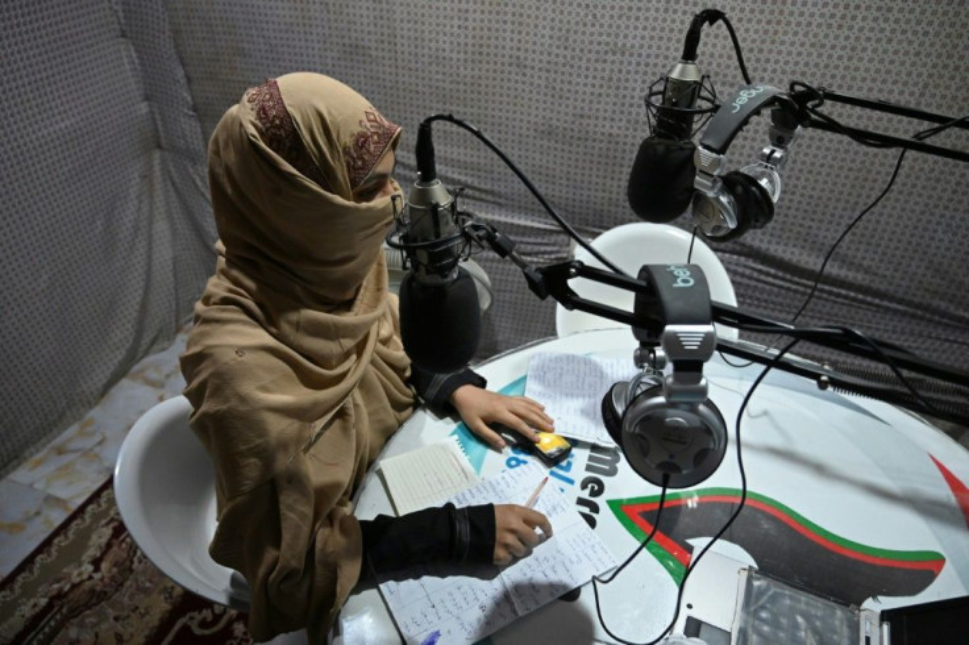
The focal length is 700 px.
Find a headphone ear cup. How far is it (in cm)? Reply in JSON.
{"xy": [672, 440], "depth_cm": 62.8}
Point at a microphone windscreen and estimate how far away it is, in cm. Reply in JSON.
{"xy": [440, 323], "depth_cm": 68.2}
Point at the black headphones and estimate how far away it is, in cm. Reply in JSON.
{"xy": [678, 396], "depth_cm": 59.4}
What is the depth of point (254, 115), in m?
0.858
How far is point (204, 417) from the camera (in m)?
0.846
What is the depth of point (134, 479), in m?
0.986
